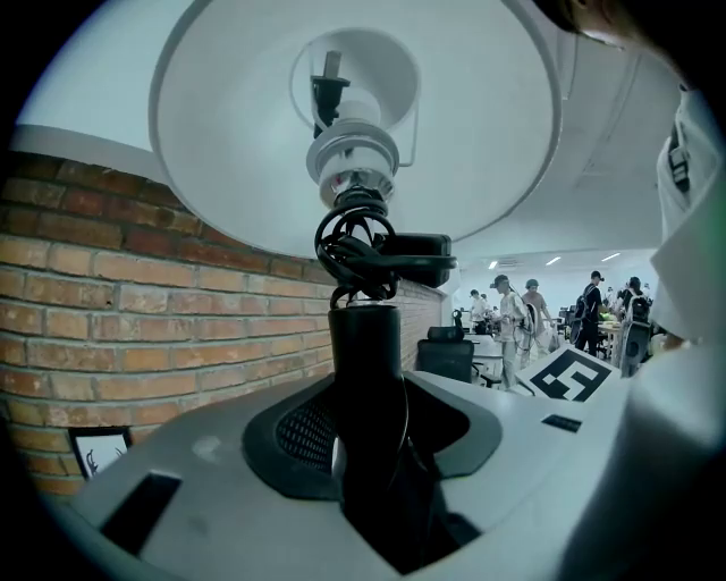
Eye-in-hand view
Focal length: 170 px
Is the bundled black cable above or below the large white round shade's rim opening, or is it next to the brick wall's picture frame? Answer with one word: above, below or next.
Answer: Below
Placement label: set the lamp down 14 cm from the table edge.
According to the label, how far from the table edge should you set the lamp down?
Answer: The label says to set the lamp down 14 cm from the table edge.
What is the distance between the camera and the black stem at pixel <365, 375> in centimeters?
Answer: 7.4 cm
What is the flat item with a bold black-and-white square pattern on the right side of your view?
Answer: It looks like a printed square marker, like the kind used for visual tracking.
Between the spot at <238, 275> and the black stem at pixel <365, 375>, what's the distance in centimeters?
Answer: 43.8 cm
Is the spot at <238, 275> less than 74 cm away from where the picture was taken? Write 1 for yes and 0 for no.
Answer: 1
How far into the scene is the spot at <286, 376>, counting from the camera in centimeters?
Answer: 45.9 cm
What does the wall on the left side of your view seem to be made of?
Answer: The wall seems to be made of bricks.
